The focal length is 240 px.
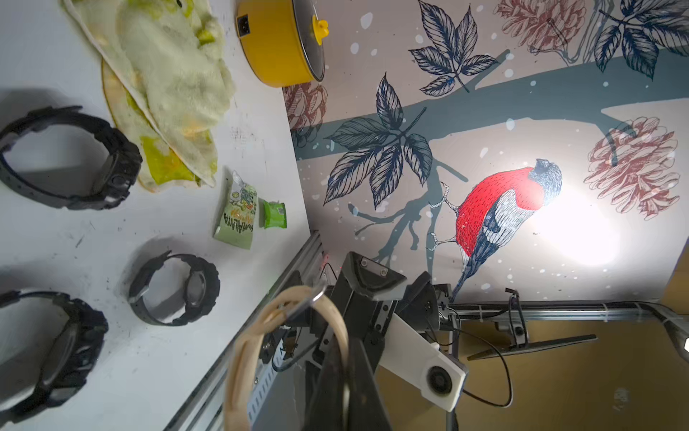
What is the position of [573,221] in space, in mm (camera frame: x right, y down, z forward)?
(593, 27, 621)

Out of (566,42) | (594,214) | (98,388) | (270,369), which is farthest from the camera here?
(594,214)

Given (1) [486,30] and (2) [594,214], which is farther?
(2) [594,214]

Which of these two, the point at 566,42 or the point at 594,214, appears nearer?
the point at 566,42

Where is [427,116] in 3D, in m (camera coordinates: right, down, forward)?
(0.215, -0.225, 0.616)

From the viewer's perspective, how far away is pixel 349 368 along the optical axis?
0.08m

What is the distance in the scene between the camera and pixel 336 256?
2.690 ft

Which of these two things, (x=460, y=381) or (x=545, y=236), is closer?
(x=460, y=381)

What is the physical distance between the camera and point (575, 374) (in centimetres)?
83.0

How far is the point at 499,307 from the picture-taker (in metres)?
0.74

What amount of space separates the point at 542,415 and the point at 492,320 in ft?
1.69

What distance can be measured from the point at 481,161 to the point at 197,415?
28.21 inches

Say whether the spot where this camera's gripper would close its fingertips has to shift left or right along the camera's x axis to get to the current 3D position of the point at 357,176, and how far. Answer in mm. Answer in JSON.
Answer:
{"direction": "right", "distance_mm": 42}

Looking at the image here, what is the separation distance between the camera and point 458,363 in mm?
231

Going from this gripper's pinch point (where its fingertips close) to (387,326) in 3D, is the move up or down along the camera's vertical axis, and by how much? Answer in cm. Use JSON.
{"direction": "down", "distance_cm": 6.5}

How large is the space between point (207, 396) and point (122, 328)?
0.508 ft

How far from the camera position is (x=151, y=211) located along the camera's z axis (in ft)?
0.89

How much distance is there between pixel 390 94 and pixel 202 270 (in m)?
0.56

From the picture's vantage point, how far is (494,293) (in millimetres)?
750

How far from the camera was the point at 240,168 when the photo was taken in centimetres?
43.2

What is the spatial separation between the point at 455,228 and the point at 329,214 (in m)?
0.38

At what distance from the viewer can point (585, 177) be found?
578 mm

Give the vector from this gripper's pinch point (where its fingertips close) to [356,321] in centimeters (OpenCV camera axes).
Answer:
(1.4, 5.8, 15.9)

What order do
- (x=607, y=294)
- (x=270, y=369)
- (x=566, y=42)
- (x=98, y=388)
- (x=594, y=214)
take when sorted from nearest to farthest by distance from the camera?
(x=98, y=388)
(x=270, y=369)
(x=566, y=42)
(x=594, y=214)
(x=607, y=294)

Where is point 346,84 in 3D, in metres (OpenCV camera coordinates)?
(0.008, -0.315, 0.648)

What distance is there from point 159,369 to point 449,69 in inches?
28.75

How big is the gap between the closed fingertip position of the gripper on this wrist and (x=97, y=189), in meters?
0.24
